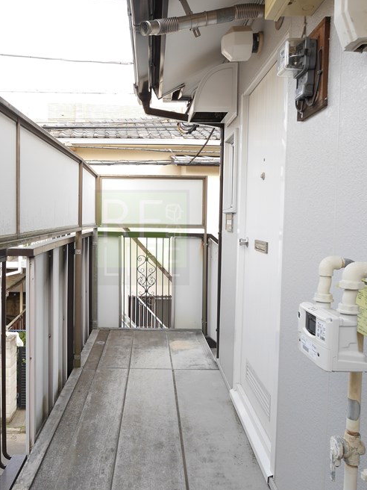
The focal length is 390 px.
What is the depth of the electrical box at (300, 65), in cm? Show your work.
Edge pixels: (300, 37), (297, 103)
Real span ≈ 22.7 cm
Apparent span = sqrt((300 - 297)^2 + (103 - 37)^2) = 66 px
Depth = focal length * real span / apparent span = 390 * 22.7 / 66 = 134.1 cm
